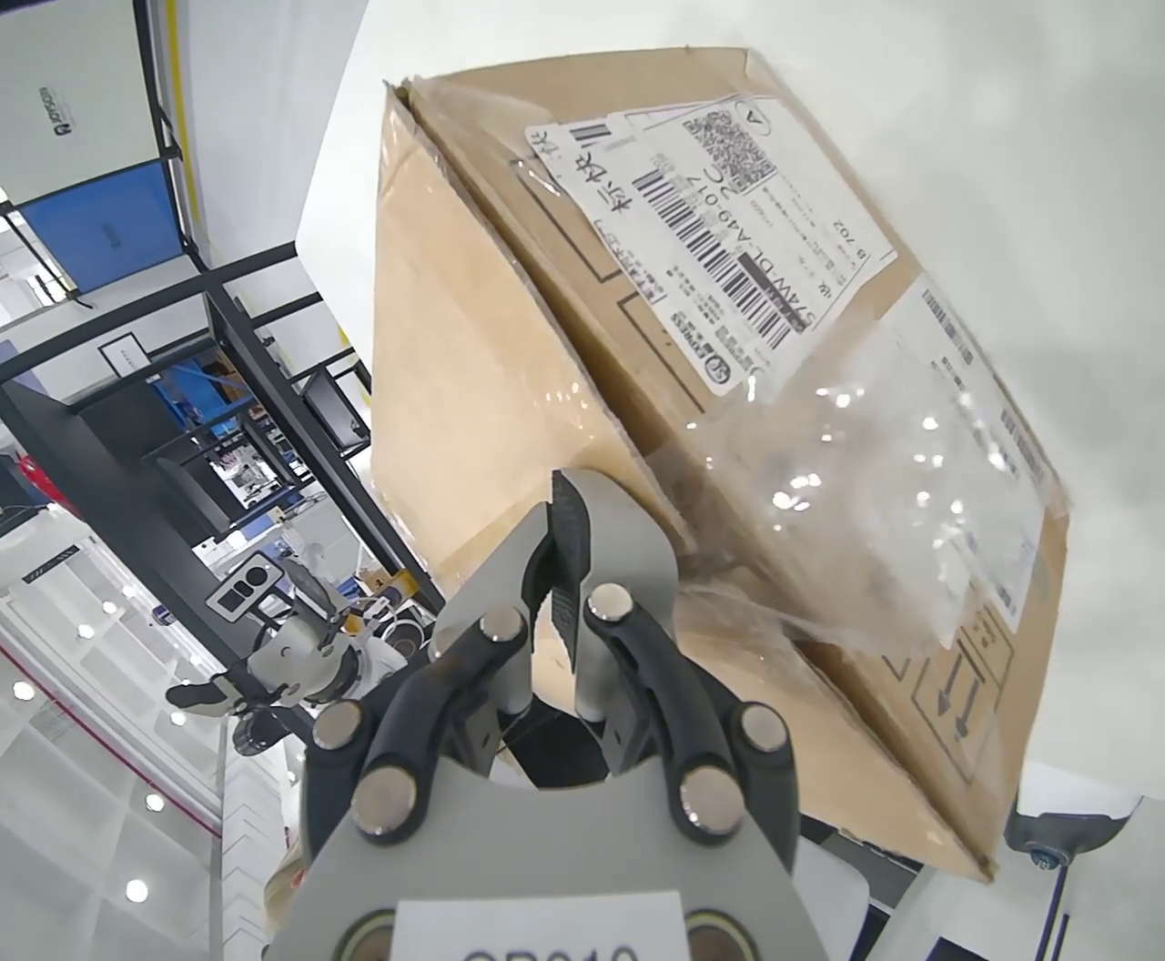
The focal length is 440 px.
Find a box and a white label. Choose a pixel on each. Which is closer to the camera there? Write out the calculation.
Box: pixel (924, 571), depth ~ 11.0 cm
White label: pixel (612, 925), depth ~ 4.6 cm
Depths: 4.6 < 11.0
Closer to the camera: white label
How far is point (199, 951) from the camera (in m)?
3.106
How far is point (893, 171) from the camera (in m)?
0.157
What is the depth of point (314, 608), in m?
0.369
